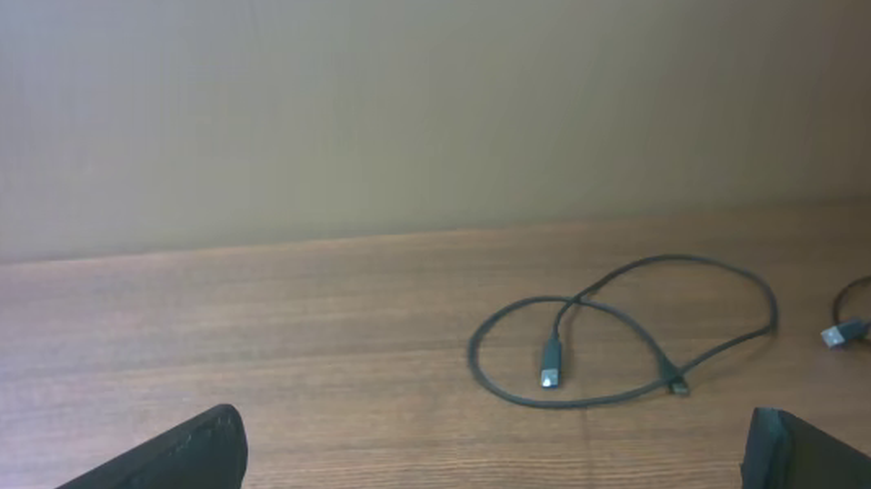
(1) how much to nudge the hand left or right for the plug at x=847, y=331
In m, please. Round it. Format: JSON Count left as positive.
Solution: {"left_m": -0.26}
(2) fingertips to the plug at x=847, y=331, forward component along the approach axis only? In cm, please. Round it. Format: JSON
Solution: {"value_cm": 26}
